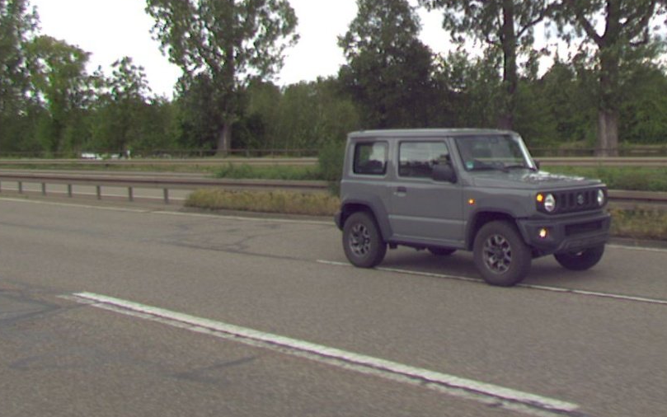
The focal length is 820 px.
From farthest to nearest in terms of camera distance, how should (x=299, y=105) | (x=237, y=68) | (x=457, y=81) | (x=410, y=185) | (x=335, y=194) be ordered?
(x=299, y=105) > (x=237, y=68) > (x=457, y=81) > (x=335, y=194) > (x=410, y=185)

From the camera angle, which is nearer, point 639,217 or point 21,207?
point 639,217

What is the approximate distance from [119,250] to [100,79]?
68.4 metres

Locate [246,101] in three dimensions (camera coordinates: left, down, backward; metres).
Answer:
(6.10, -7.49, -60.00)

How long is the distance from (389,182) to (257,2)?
52.3 meters

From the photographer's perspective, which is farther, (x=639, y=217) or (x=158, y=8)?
(x=158, y=8)

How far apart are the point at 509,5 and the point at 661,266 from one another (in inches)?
1330

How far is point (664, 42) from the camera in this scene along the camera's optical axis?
1540 inches

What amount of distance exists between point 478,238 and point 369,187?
163 cm

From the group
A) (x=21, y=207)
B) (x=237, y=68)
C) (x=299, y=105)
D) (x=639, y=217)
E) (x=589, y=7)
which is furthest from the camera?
(x=299, y=105)

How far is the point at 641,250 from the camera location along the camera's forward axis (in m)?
10.4

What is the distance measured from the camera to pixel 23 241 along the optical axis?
13.8 meters

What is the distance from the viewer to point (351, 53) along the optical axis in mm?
46777

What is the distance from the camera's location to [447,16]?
42.7 meters

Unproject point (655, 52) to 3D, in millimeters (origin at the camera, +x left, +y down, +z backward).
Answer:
(-14485, -6820, -35338)

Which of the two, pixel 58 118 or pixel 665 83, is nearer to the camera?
pixel 665 83

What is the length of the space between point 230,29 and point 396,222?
160 feet

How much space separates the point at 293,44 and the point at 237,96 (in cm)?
557

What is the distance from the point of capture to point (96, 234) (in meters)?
14.7

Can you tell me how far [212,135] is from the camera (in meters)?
63.4

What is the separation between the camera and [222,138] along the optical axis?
6119cm

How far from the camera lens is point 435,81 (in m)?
48.3

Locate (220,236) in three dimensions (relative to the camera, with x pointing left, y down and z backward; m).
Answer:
(1.80, 0.42, -13.81)
